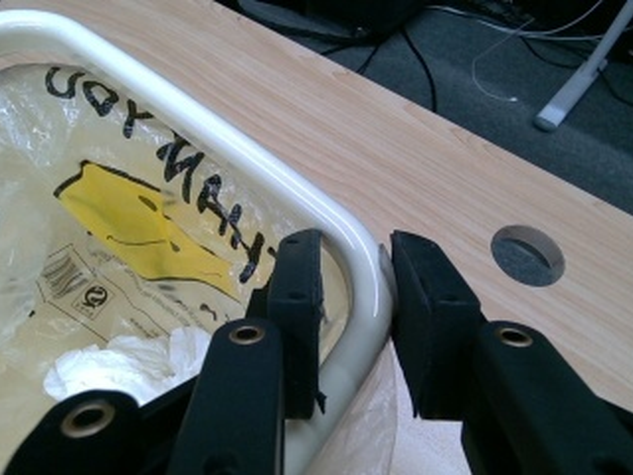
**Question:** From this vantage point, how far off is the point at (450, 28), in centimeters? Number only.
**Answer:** 162.6

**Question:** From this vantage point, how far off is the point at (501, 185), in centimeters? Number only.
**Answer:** 32.7

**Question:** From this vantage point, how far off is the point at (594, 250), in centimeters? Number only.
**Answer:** 29.7

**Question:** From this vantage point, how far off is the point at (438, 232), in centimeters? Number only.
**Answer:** 29.9

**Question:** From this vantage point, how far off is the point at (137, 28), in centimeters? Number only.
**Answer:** 42.0

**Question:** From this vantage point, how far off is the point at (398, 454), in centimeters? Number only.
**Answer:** 21.8

